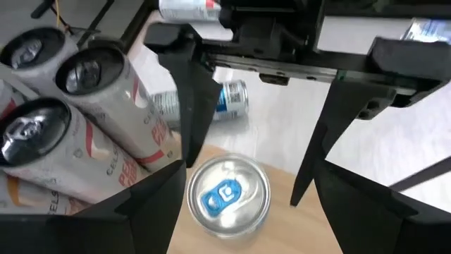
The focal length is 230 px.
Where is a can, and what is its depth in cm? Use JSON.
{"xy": [60, 154], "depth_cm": 14.6}
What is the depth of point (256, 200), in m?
0.13
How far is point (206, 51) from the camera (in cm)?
15.8
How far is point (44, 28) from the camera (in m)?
0.20
